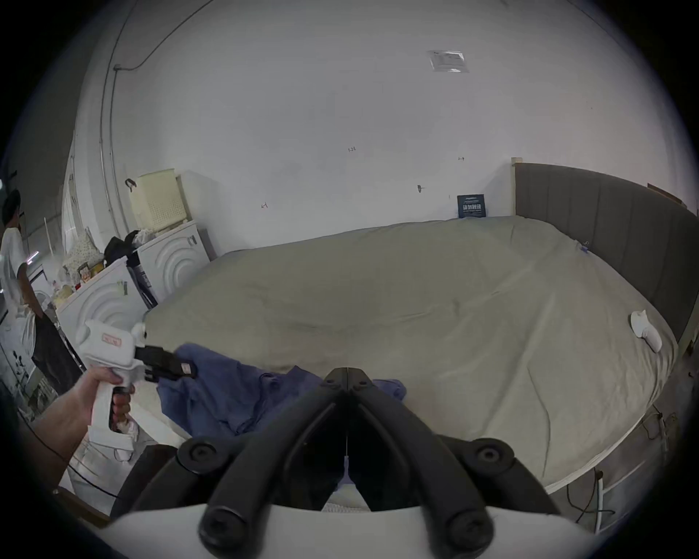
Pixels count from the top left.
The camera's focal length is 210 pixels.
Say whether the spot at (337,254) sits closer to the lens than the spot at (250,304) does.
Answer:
no
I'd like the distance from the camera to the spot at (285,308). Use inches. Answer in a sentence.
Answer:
By my estimate, the spot at (285,308) is 21.2 in from the camera.
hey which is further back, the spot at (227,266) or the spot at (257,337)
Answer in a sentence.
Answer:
Of the spot at (227,266) and the spot at (257,337), the one farther from the camera is the spot at (227,266).
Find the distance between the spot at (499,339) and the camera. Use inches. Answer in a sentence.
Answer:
From the lens, the spot at (499,339) is about 12.1 in away.
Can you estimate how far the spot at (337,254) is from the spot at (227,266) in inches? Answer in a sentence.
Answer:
Measured in 3D, the distance from the spot at (227,266) to the spot at (337,254) is 26.9 in.
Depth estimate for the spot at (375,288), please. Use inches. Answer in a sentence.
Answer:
Seen from the camera, the spot at (375,288) lies at a depth of 21.5 in.
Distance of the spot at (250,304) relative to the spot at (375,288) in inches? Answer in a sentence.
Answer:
The spot at (375,288) and the spot at (250,304) are 15.1 in apart.
